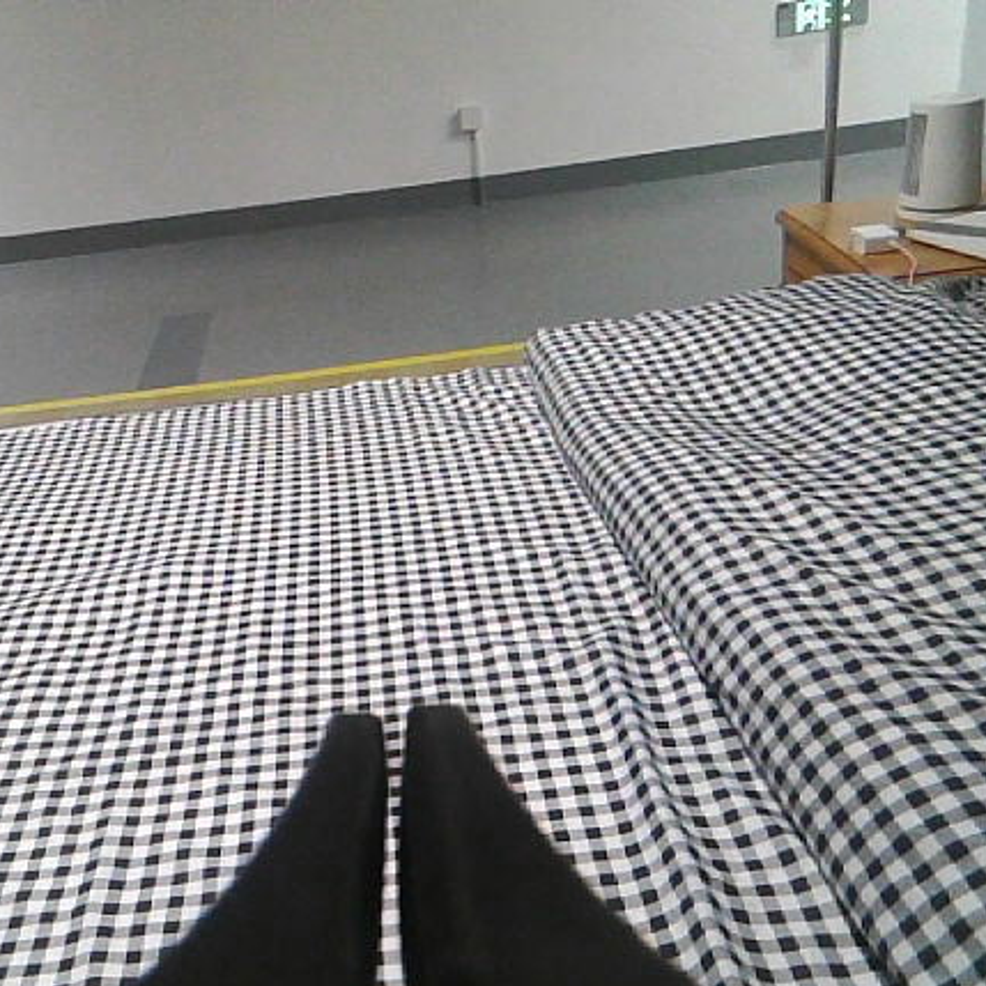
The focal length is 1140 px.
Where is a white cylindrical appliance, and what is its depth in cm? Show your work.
Position in the image: (943, 127)
Edge pixels: (939, 209), (945, 94)
Size in the image = √((945 − 939)² + (209 − 94)²) = 115 px
True size ≈ 17.4 cm
Distance = focal length × true size ÷ size in the image = 1140 × 17.4 ÷ 115 = 172.5 cm
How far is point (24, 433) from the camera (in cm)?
150.0
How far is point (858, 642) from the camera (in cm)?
74.4
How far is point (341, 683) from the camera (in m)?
0.90
